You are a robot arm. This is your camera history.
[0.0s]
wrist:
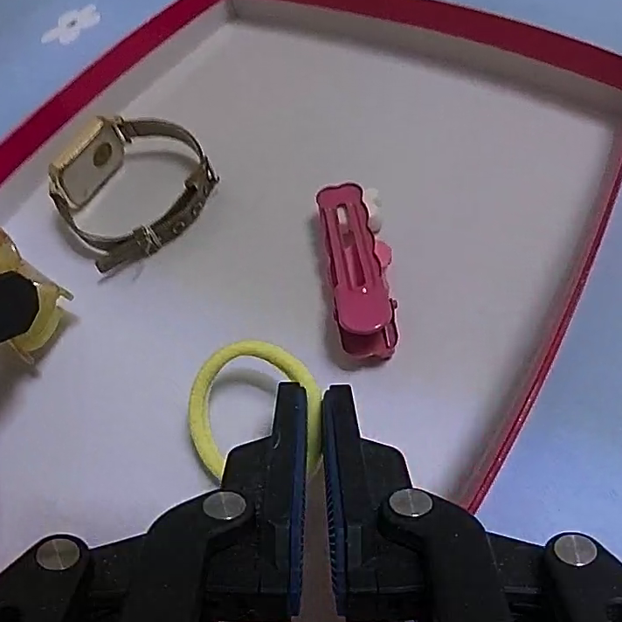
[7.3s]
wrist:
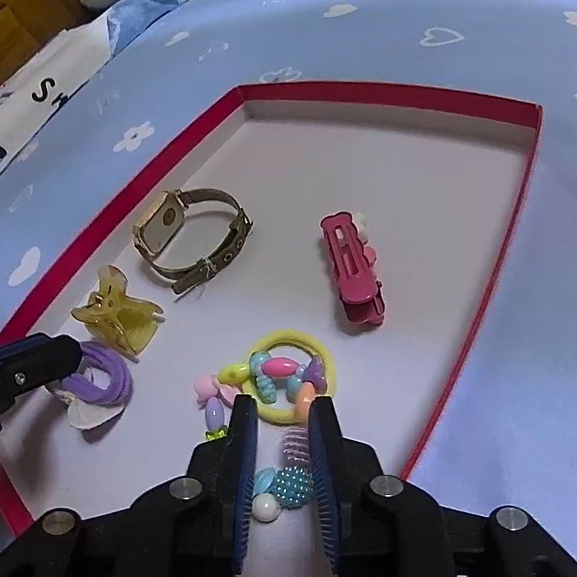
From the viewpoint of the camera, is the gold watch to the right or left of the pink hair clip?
Left
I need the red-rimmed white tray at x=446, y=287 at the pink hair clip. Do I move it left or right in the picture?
Left
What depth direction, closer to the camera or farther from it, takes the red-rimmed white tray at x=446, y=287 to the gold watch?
Farther
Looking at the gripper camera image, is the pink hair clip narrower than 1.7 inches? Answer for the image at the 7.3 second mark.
Yes
